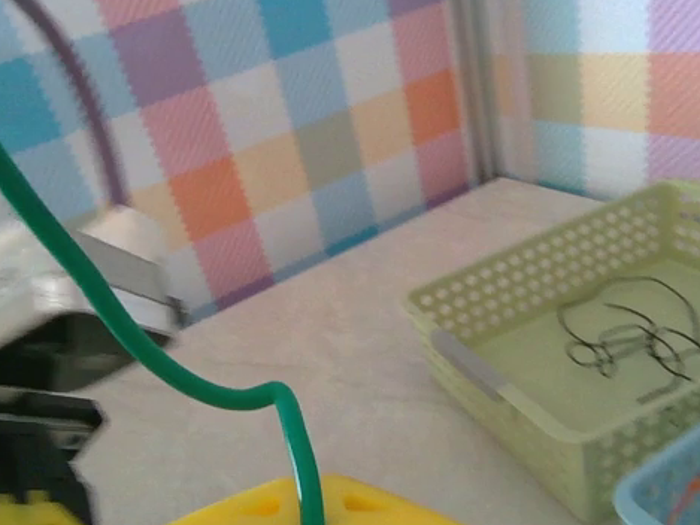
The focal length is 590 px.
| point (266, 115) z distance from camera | 73.3 cm |
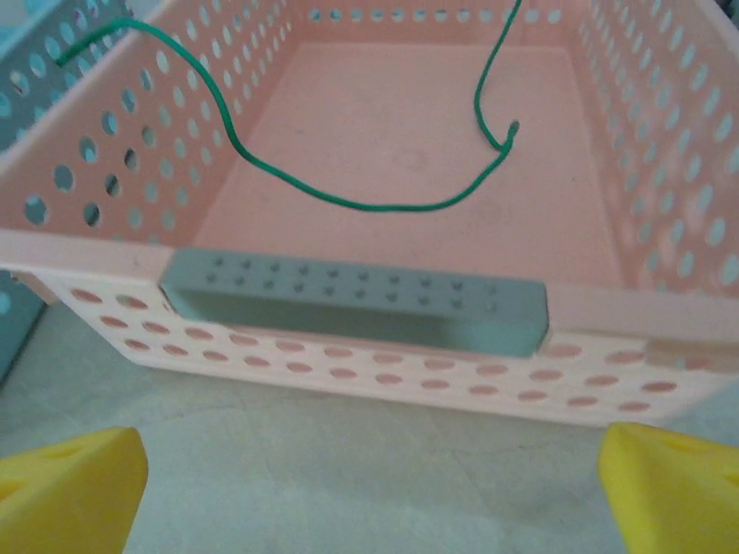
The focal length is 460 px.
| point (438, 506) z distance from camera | 14.1 cm |
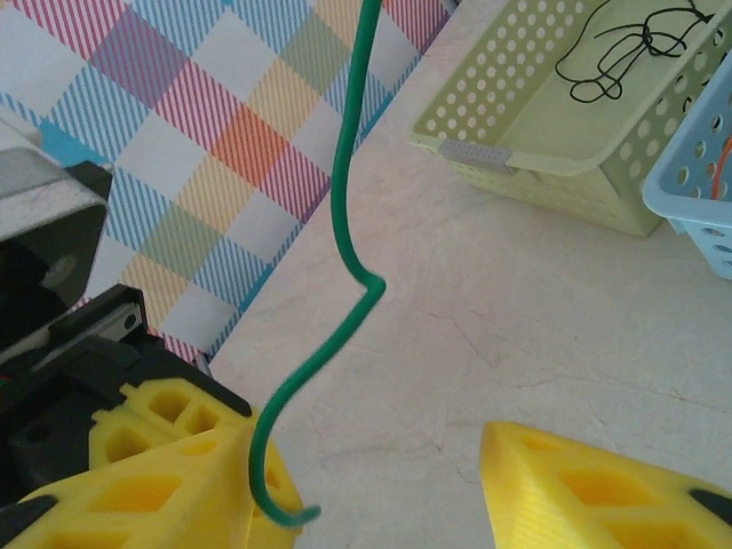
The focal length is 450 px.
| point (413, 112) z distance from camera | 60.8 cm |
